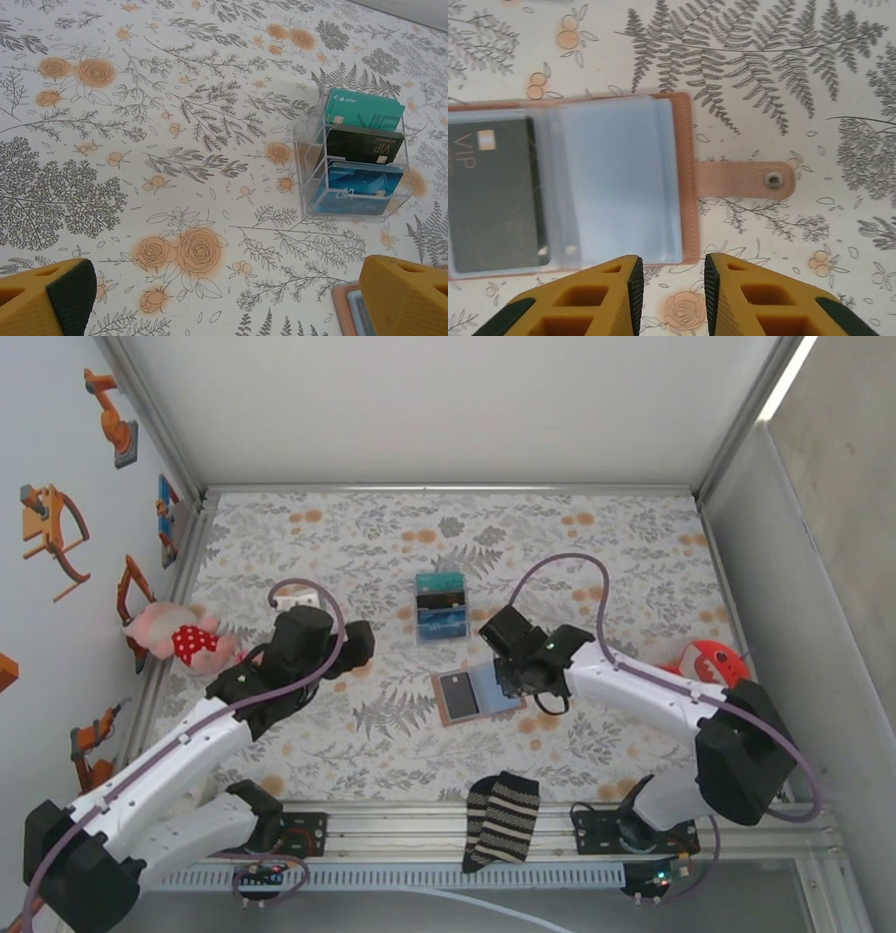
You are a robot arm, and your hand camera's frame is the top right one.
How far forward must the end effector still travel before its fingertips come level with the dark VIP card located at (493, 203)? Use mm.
Something like 64 millimeters.
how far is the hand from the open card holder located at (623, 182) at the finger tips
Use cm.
About 7.9 centimeters straight-line.
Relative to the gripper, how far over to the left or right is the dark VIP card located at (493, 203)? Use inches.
Something like 4.1 inches to the left.
